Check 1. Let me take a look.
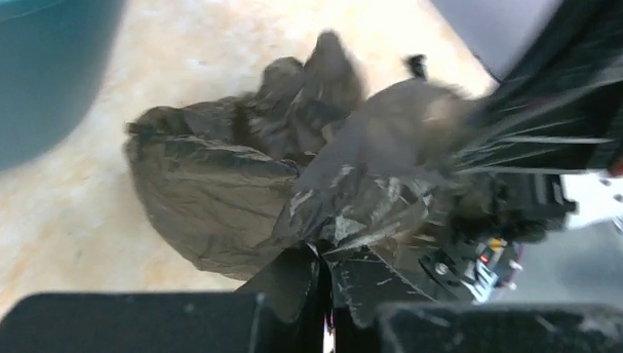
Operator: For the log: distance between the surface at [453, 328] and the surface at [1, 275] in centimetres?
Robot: 40.3
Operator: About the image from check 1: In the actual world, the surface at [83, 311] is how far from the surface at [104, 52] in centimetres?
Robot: 27.6
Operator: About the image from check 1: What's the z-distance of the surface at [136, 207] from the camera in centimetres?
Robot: 40.2
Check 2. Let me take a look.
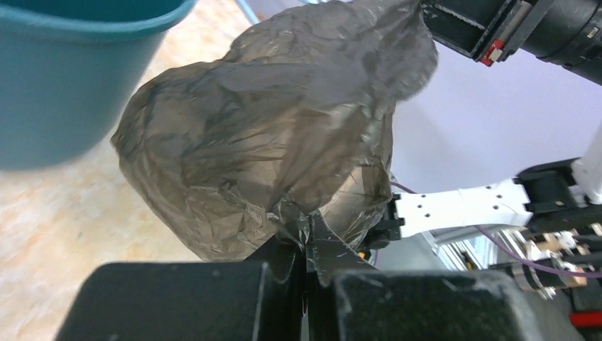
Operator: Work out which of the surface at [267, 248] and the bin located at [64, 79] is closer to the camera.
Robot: surface at [267, 248]
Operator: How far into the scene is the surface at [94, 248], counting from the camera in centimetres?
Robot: 36.1
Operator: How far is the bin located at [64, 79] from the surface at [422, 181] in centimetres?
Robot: 79.7
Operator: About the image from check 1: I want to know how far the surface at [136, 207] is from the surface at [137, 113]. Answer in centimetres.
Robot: 9.1
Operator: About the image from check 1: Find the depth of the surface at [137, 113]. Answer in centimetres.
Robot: 42.4
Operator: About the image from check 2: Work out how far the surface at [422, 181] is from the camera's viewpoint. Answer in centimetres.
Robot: 83.6
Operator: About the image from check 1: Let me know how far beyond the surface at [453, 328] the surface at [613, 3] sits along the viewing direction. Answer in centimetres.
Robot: 12.9
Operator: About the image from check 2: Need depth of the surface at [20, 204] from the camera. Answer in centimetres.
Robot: 33.4
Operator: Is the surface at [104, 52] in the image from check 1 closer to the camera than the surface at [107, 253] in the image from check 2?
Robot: Yes.
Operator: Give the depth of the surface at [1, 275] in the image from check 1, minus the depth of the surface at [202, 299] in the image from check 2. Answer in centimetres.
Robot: 31.5
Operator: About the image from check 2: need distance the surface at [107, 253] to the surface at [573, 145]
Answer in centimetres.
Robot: 84.9
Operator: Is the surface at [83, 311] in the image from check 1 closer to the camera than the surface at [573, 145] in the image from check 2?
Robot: Yes.
